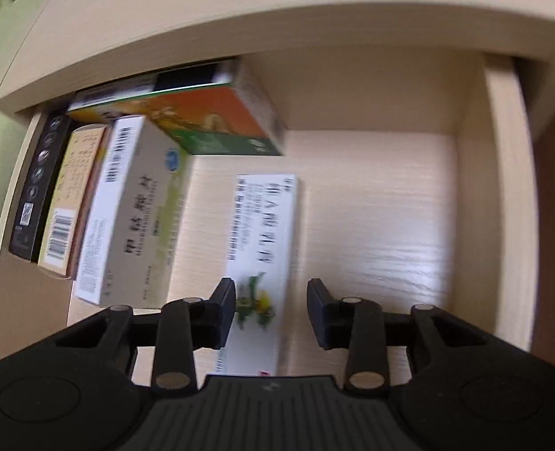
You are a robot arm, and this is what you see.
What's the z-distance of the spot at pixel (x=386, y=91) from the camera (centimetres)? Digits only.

14.0

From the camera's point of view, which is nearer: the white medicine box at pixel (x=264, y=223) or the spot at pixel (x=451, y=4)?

spot at pixel (x=451, y=4)

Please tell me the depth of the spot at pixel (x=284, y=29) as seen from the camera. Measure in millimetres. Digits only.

101

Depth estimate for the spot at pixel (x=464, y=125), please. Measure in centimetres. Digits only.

14.6

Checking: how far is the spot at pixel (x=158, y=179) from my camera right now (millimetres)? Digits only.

174

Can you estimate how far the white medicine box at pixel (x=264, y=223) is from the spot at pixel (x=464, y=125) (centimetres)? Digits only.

11.6

